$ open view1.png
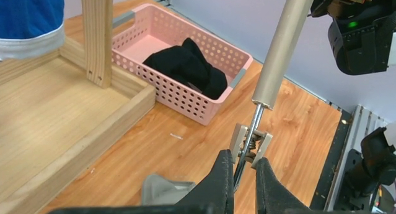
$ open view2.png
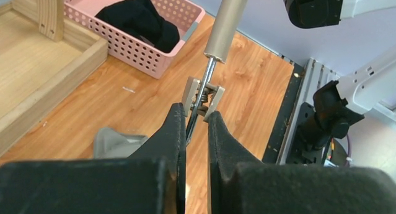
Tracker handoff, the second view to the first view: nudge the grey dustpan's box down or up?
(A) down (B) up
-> A
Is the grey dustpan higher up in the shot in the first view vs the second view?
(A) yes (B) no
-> B
